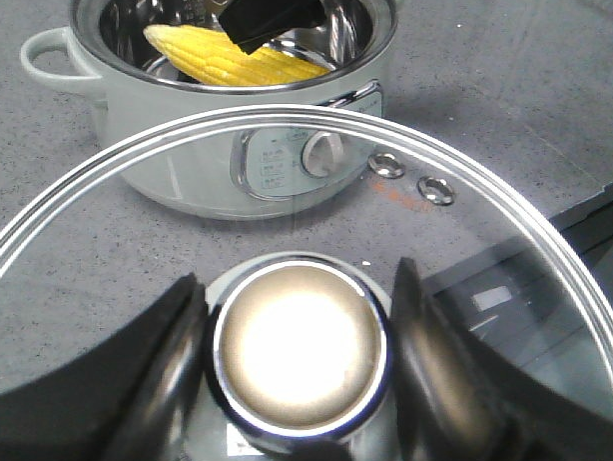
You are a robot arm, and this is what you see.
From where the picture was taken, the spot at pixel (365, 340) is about 106mm away.
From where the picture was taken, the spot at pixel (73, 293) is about 350mm away.
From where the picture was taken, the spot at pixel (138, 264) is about 368mm away.
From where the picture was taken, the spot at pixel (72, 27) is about 324mm away.
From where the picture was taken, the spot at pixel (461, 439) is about 81mm away.
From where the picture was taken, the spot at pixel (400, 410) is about 104mm away.
